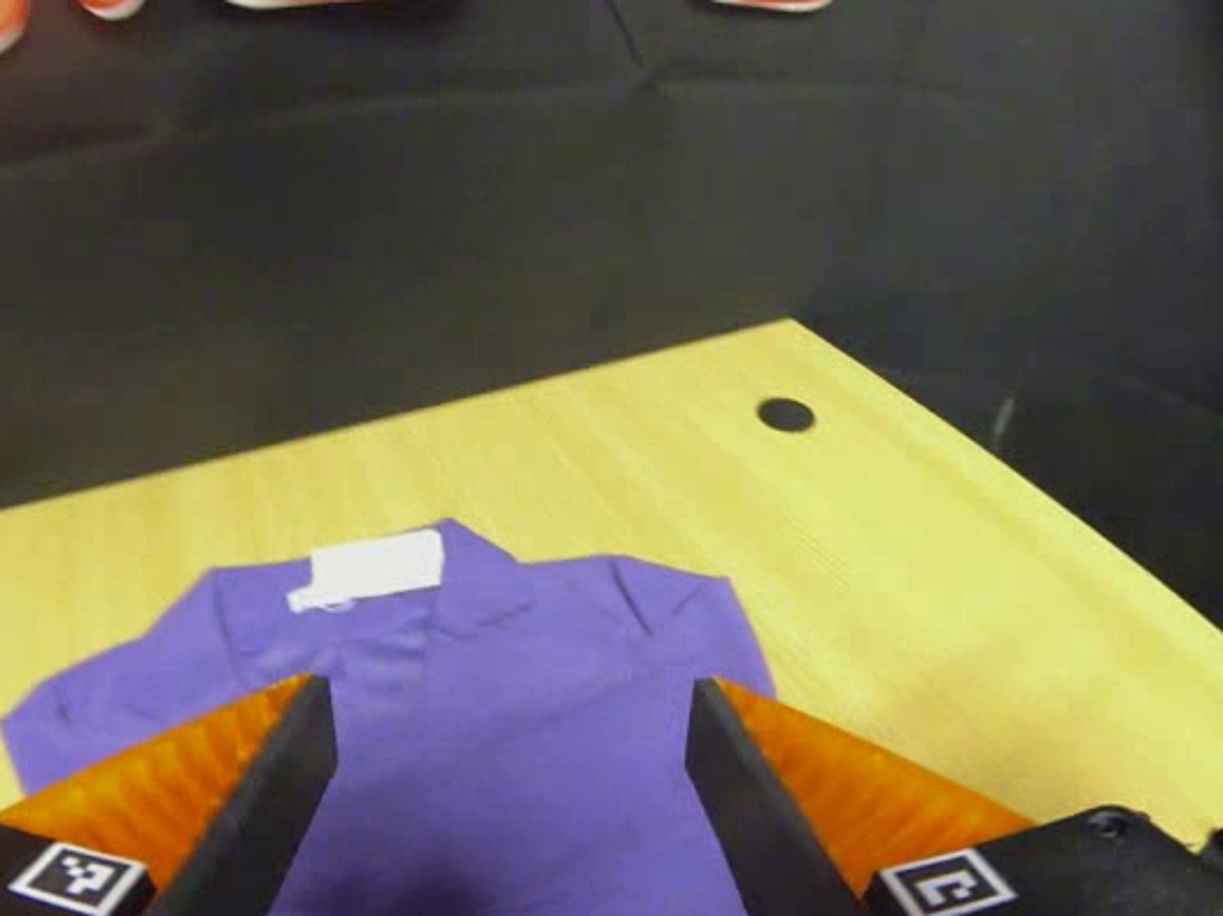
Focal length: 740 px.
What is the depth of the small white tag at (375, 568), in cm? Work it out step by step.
Real size ≈ 9.4 cm
Edge pixels: (312, 580), (442, 556)
Size in pixels = √((442 − 312)² + (580 − 556)²) = 132 px
Depth = focal length × real size ÷ size in pixels = 740 × 9.4 ÷ 132 = 52.7 cm
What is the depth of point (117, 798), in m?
0.092
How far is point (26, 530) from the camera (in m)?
0.523
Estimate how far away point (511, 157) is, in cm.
47.3
